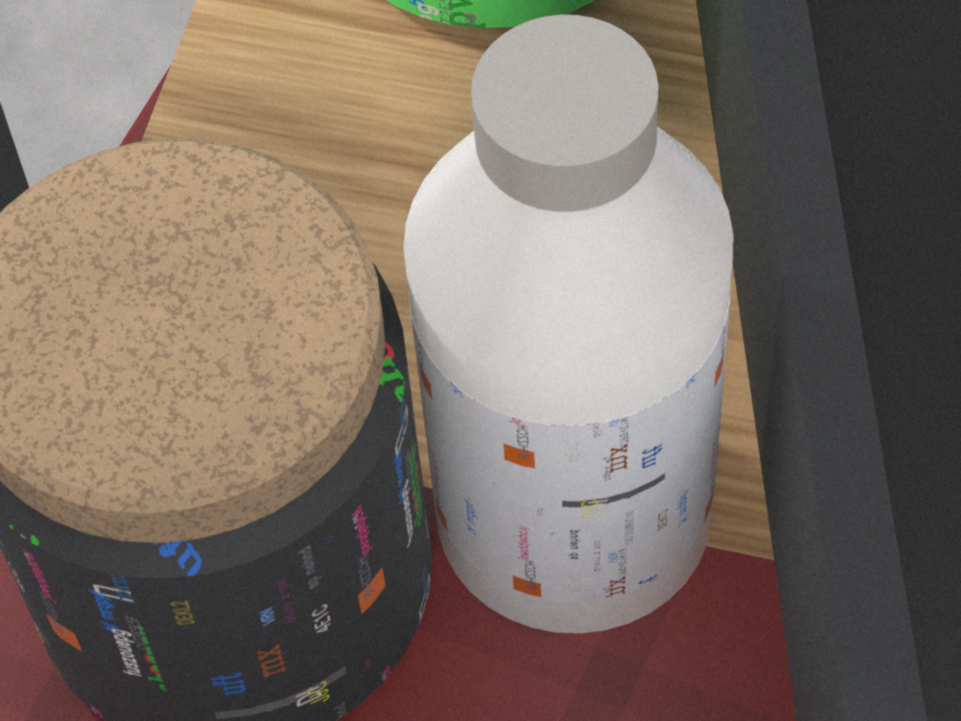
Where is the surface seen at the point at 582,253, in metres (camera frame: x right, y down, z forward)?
(0.017, -0.018, 0.427)

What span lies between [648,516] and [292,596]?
0.238 feet

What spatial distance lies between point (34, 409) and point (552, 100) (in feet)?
0.34

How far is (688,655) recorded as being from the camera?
524 millimetres

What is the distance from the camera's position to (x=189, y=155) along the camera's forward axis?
462 mm

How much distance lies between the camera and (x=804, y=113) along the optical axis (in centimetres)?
49.9

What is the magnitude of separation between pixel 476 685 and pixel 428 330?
0.10 m

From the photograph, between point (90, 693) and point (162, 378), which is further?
point (90, 693)

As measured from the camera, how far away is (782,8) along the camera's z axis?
512 millimetres

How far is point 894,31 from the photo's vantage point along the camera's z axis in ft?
1.96

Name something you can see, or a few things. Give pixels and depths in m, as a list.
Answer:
- jar (206,438): 0.433 m

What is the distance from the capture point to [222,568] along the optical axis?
443 millimetres

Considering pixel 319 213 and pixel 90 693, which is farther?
pixel 90 693

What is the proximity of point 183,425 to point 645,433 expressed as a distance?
8.3cm

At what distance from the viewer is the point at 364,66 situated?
603mm

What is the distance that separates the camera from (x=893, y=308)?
1.837ft

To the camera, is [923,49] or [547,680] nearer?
[547,680]

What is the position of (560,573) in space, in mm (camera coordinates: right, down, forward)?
(15, 41, 504)
